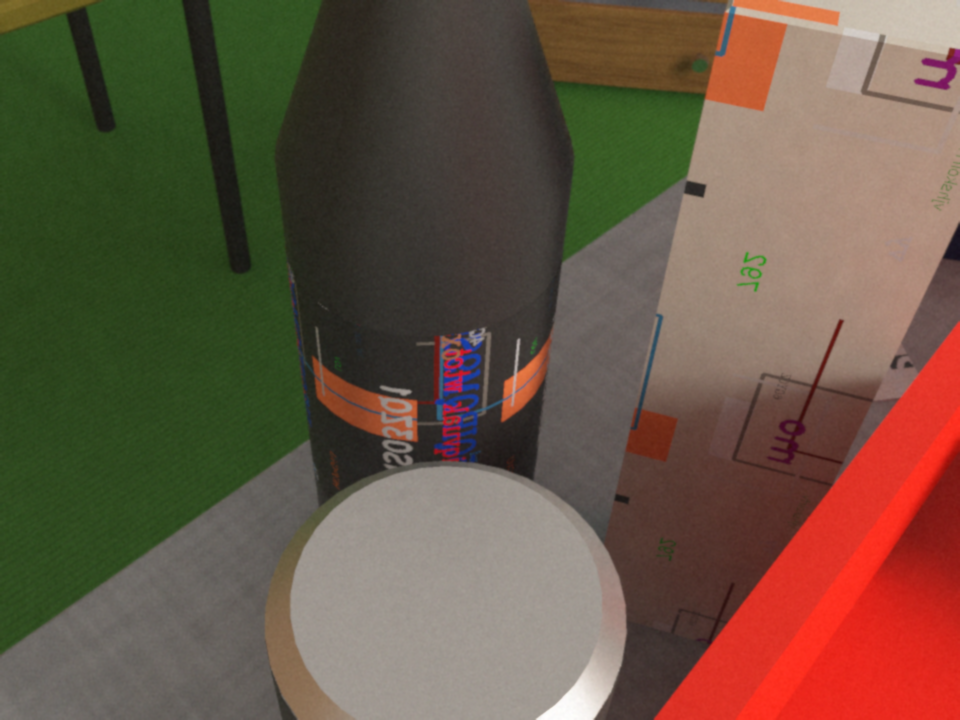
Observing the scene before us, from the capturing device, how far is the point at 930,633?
0.995ft

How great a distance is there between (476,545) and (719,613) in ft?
0.476

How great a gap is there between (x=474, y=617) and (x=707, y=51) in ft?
5.356

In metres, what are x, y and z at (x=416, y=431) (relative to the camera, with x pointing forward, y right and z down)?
(0.240, -0.014, 0.016)

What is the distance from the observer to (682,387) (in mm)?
231

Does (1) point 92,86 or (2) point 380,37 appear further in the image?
(1) point 92,86

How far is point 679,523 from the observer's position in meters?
0.265

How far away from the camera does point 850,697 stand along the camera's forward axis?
0.951ft

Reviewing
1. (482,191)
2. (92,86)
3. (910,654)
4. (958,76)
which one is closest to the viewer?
(958,76)

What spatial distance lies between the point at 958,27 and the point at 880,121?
0.057 ft

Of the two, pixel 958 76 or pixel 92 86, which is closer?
pixel 958 76

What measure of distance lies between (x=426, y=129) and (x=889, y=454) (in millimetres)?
100

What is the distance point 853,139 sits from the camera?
0.581ft

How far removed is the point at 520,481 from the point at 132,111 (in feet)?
5.377

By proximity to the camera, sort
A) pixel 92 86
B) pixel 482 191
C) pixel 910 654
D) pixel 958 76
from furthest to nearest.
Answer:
pixel 92 86 → pixel 910 654 → pixel 482 191 → pixel 958 76

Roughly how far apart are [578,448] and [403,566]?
18.9 centimetres

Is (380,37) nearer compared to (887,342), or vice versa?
(380,37)

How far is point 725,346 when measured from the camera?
21.9 centimetres

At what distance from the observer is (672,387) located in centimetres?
23.2

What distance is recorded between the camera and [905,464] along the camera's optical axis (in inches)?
7.67

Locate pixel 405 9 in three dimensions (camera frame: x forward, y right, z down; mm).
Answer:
(180, -12, -57)

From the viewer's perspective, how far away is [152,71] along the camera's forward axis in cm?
174.1

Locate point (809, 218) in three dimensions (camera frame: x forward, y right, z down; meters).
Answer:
(0.191, 0.057, -0.025)
